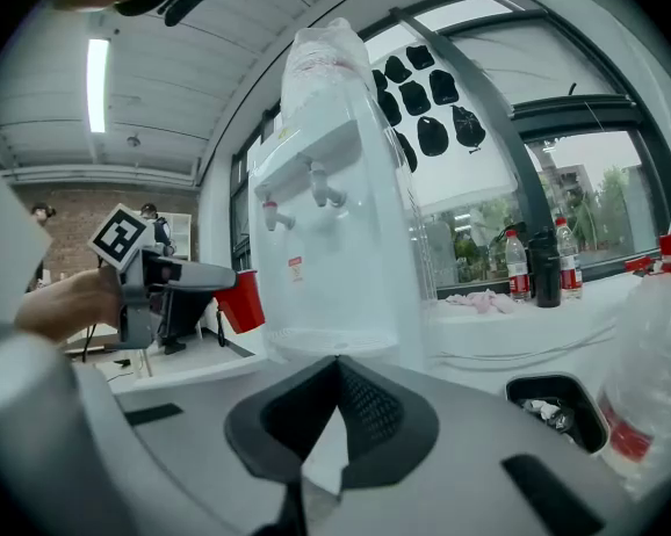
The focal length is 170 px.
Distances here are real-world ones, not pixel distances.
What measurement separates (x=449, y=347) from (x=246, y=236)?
6.497 feet

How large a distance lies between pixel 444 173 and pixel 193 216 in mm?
3661

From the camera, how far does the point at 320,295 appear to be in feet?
0.894

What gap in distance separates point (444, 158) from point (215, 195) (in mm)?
2556

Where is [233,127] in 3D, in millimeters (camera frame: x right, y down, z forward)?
(-1317, -1814, 1735)

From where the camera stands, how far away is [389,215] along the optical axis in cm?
18.2

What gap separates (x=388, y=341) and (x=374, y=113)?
0.955 feet

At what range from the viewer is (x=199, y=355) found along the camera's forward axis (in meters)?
1.441

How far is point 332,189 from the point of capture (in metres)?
0.235

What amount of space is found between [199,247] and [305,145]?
3209 mm

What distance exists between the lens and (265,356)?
32.3 cm

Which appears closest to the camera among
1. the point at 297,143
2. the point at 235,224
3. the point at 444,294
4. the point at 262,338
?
the point at 297,143

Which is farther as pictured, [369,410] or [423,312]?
[423,312]

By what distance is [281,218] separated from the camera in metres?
0.299

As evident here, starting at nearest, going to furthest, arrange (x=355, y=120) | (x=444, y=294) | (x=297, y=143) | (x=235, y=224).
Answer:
1. (x=355, y=120)
2. (x=297, y=143)
3. (x=444, y=294)
4. (x=235, y=224)

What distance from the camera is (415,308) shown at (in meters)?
0.167

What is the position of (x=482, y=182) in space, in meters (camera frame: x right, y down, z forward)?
(0.610, -0.365, 0.558)

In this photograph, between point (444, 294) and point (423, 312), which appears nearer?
point (423, 312)

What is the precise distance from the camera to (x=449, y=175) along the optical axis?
644 millimetres

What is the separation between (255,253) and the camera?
0.331 meters

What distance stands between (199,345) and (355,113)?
8.512ft

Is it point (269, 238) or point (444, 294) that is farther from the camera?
point (444, 294)

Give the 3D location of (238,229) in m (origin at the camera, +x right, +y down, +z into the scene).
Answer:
(-1.195, -0.482, 1.997)
